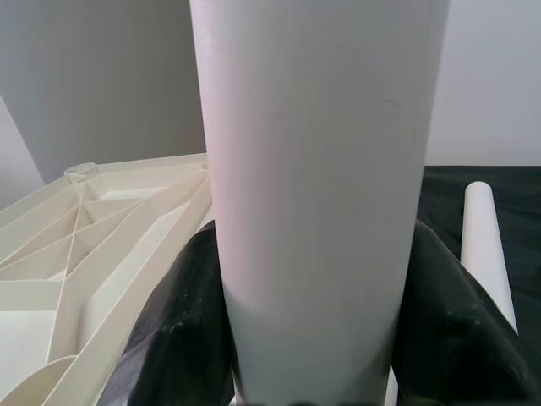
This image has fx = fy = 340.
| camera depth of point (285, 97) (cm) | 5.2 |
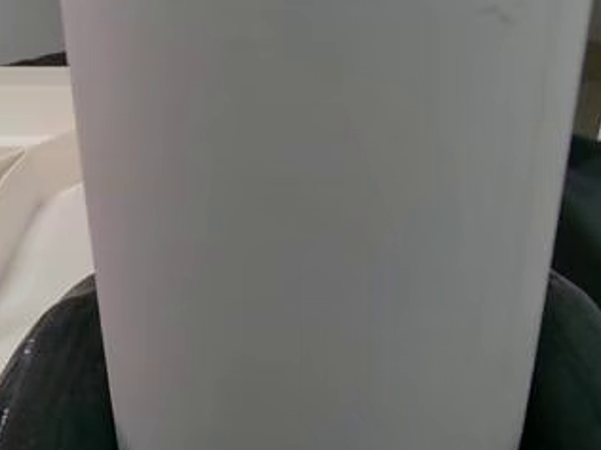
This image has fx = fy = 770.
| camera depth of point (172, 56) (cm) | 5.3 |
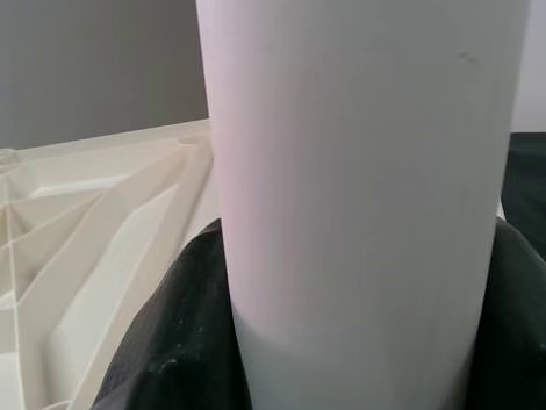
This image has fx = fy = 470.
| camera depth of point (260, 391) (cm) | 6.8 |
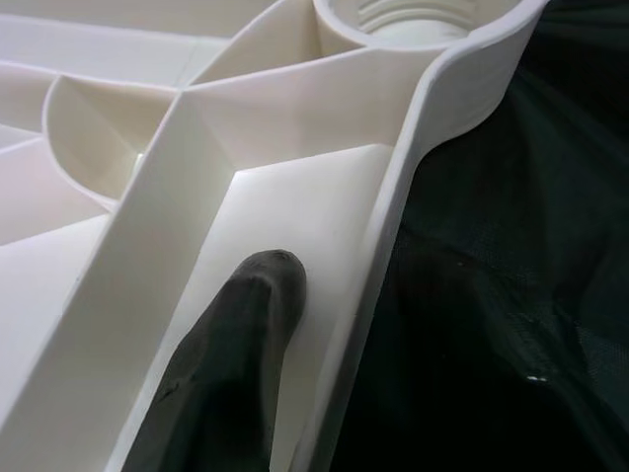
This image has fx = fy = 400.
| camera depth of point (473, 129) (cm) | 12.6 |
